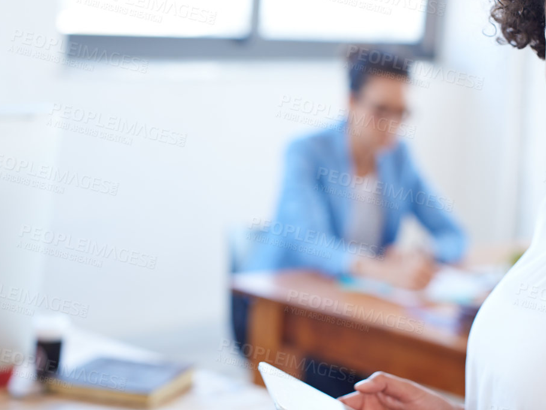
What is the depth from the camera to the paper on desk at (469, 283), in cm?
273.0
